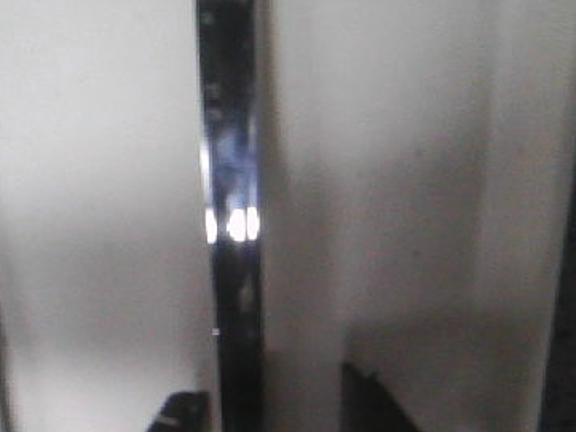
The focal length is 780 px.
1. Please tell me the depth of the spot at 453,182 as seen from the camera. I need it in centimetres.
about 11.6 centimetres
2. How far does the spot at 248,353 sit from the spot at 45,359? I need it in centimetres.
about 3.4 centimetres
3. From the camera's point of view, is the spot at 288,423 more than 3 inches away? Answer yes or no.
yes
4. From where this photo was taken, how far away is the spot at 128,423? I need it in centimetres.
about 13.2 centimetres
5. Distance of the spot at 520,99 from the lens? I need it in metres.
about 0.110 metres
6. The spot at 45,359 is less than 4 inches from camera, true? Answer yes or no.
no
